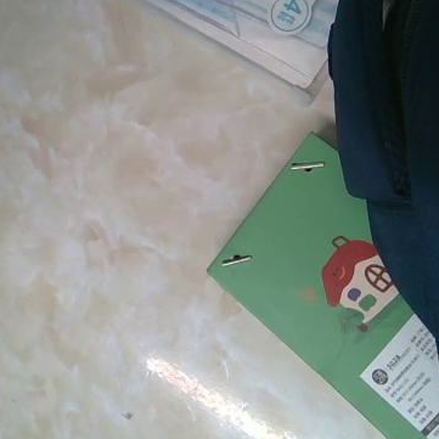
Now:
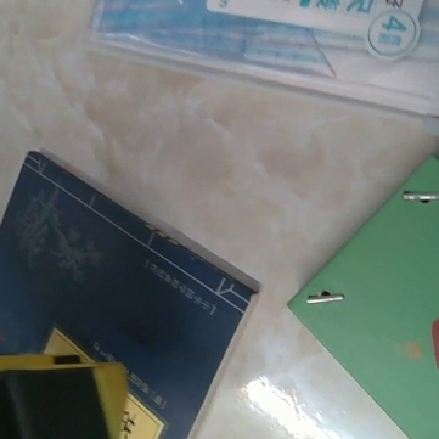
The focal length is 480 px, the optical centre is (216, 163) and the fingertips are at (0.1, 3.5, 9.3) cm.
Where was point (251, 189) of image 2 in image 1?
[172, 178]
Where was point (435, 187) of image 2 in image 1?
[316, 158]
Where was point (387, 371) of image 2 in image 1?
[291, 315]
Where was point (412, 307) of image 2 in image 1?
[306, 257]
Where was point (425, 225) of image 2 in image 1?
[309, 189]
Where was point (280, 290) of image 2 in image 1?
[201, 261]
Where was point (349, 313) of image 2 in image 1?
[257, 270]
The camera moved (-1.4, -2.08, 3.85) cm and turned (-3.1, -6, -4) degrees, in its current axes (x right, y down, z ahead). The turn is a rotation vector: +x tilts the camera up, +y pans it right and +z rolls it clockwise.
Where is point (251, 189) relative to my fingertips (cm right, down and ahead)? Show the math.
Same point in image 1: (172, 178)
Lens distortion: small
Corrected for the turn = (172, 178) rotated by (3.1, 6, 4) degrees = (222, 151)
Parallax in y = 151 - 189 = -38 px
Pixels from centre = 151 - 163 = -12 px
Depth = (focal length * move down - pixels from centre * move ahead) / parallax = (480 * (-2.08) - (-12) * 3.85) / (-38) = (-998.4 - (-46.2)) / (-38) = -952.2 / (-38) = 25.1 cm
Right of the camera = (x - centre x) * depth / focal length = (251 - 216) * 25.1 / 480 = 1.8 cm
Down from the camera = (y - centre y) * depth / focal length = (189 - 163) * 25.1 / 480 = 1.4 cm
From the fingertips = (right, down, depth) - fingertips = (1.8, 1.4, 25.1) - (0.1, 3.5, 9.3) = (1.7, -2.1, 15.8) cm
Would the fingertips close on that exact spot? no
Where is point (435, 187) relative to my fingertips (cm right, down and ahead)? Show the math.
Same point in image 1: (316, 158)
Lens distortion: small
Corrected for the turn = (316, 158) rotated by (3.1, 6, 4) degrees = (371, 140)
Parallax in x = 371 - 435 = -64 px
Pixels from centre = 371 - 216 = 155 px
Depth = (focal length * move right - pixels from centre * move ahead) / parallax = (480 * (-1.4) - 155 * 3.85) / (-64) = (-672 - 596.75) / (-64) = -1268.75 / (-64) = 19.8 cm
Right of the camera = (x - centre x) * depth / focal length = (435 - 216) * 19.8 / 480 = 9.0 cm
Down from the camera = (y - centre y) * depth / focal length = (187 - 163) * 19.8 / 480 = 1.0 cm
From the fingertips = (right, down, depth) - fingertips = (9.0, 1.0, 19.8) - (0.1, 3.5, 9.3) = (8.9, -2.5, 10.5) cm
Would the fingertips close on that exact spot? no
